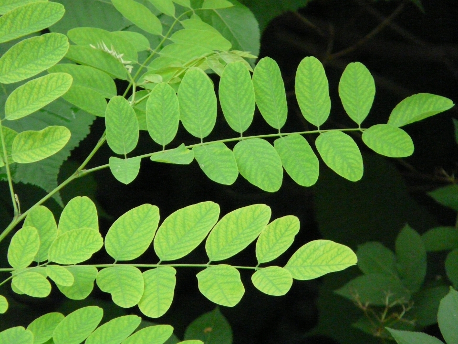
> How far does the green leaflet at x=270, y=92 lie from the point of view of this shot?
16.3 inches.
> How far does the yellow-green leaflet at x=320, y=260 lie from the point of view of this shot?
14.4 inches.
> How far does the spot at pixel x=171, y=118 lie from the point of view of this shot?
15.8 inches.
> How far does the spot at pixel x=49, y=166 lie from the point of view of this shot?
19.9 inches.
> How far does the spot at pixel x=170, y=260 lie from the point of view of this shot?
15.0 inches.
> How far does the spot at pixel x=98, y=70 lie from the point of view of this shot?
17.3 inches.
